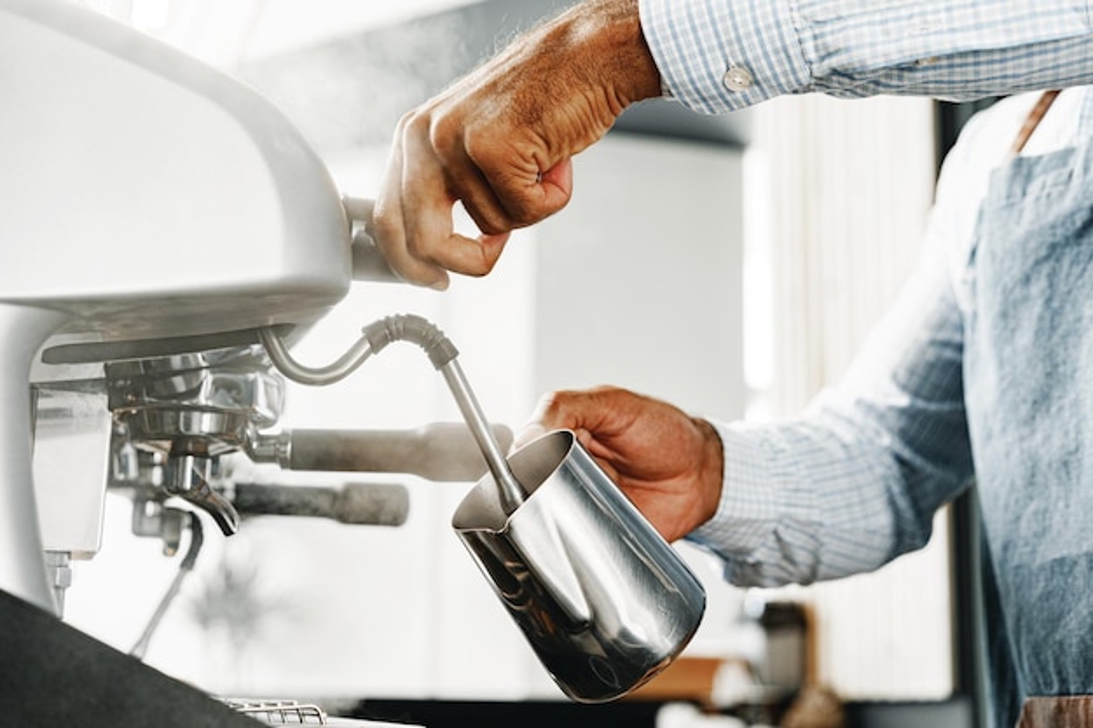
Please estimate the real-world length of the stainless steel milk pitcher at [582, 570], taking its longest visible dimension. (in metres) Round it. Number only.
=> 0.11
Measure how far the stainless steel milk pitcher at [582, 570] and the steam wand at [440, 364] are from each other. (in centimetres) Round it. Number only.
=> 11
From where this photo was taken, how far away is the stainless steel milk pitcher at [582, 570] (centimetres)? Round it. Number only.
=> 83
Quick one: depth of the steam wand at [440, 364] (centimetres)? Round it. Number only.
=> 83
